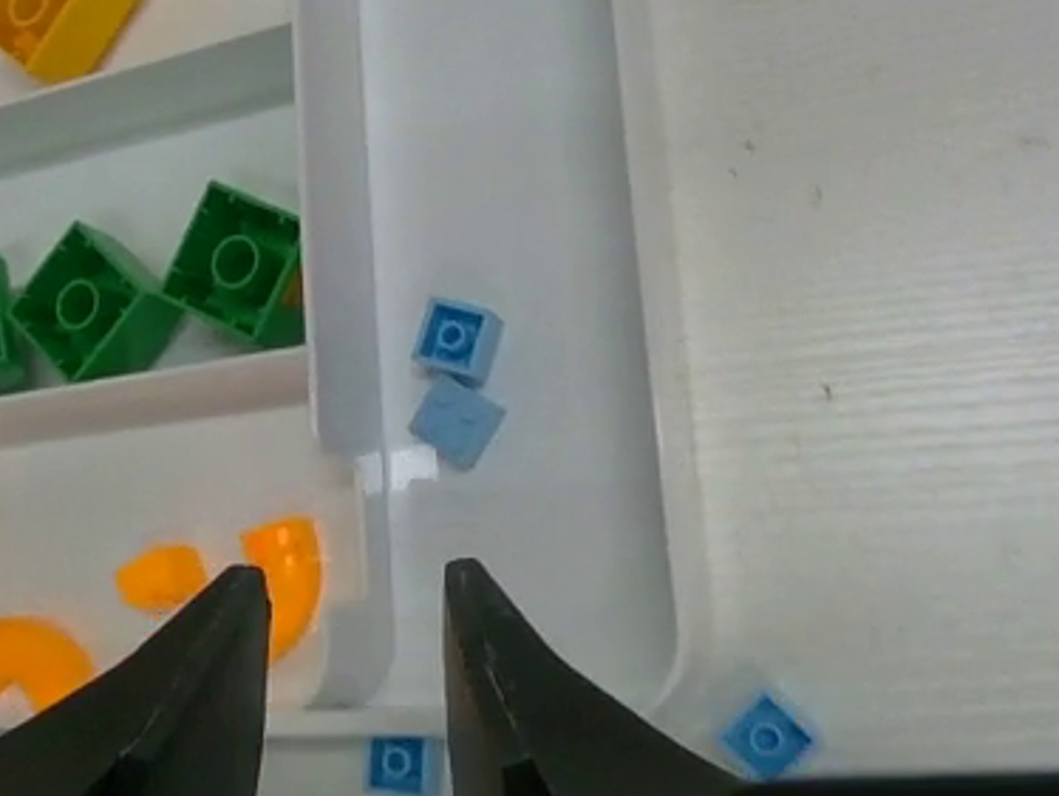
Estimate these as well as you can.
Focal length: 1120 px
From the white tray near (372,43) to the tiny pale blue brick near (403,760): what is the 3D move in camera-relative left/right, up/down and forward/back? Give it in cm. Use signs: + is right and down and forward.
(0.8, 17.5, -3.5)
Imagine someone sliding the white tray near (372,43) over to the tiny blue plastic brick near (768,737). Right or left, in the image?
right
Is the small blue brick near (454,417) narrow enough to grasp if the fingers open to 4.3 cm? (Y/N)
Y
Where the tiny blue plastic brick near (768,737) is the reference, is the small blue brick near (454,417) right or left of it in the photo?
left
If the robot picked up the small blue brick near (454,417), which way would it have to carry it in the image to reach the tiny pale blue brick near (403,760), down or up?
down
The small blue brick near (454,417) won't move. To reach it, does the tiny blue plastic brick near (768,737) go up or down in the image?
up
